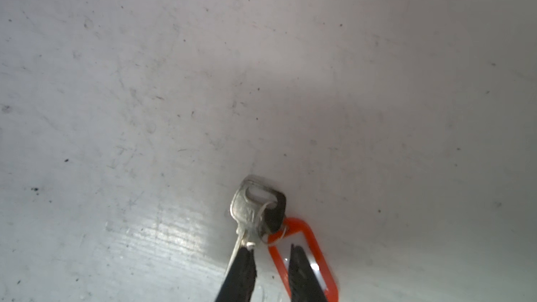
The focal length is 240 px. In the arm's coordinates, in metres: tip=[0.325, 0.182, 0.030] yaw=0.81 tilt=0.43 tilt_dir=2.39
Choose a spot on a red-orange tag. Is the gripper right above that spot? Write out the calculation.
Red-orange tag: pixel (295, 225)
Where the gripper would land: (268, 234)
Gap right in the picture ≈ 0.012 m
Gap up in the picture ≈ 0.003 m
Picture right, in the arm's axes = (cos(yaw), sin(yaw)) = (cos(0.81), sin(0.81)) = (0.689, 0.724)
Picture up, in the arm's axes = (-sin(yaw), cos(yaw)) = (-0.724, 0.689)
Move = gap right × picture right + gap up × picture up = 0.012 × (0.689, 0.724) + 0.003 × (-0.724, 0.689) = (0.006, 0.011) m
New position = tip + move = (0.325, 0.182) + (0.006, 0.011) = (0.331, 0.193) m
Length of the move = √(0.006² + 0.011²) = 0.013 m
Lined up (within 0.02 m)? 0.013 < 0.02, so yes
